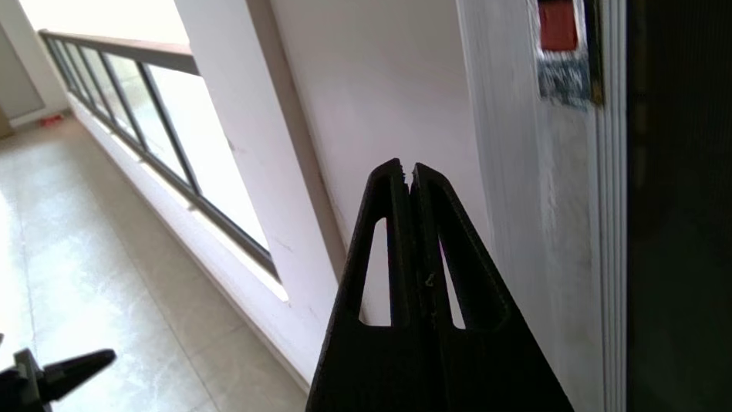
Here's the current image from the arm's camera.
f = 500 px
### Determine whether point column 146, row 105 is positioned at a distance of less than 1 meter from the camera. True or false?
false

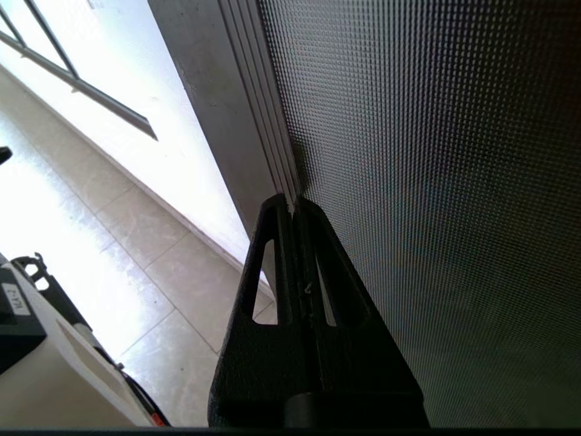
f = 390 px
### Determine whether point column 149, row 21 is positioned at a distance of less than 1 meter from the camera. True or false?
true

